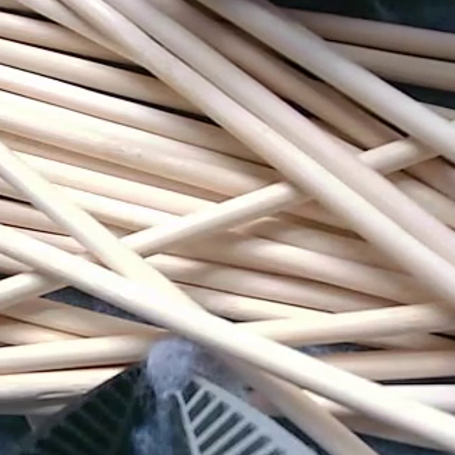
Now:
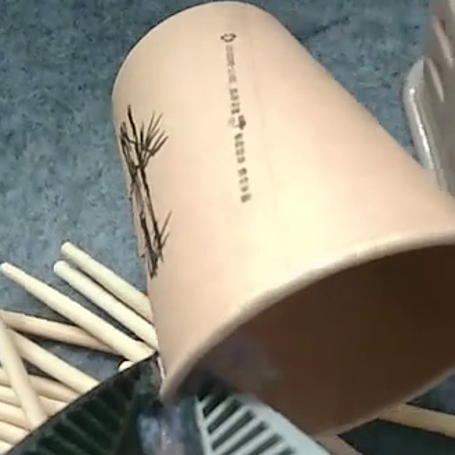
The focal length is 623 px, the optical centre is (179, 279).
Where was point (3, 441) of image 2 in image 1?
out of view
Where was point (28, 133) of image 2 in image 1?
out of view
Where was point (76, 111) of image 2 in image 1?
out of view
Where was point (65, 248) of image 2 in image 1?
out of view
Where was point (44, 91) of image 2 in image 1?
out of view
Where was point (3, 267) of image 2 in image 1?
out of view
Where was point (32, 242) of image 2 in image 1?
out of view
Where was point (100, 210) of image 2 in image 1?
out of view
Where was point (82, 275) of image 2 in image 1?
out of view
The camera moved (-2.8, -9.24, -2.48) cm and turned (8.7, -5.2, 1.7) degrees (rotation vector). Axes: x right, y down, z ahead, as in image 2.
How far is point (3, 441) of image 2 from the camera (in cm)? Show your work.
Match in image 1: out of view, so can't triangulate
Depth by eye ≈ 19.8 cm
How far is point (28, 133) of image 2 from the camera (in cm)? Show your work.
Match in image 1: out of view, so can't triangulate
Depth by eye ≈ 22.9 cm
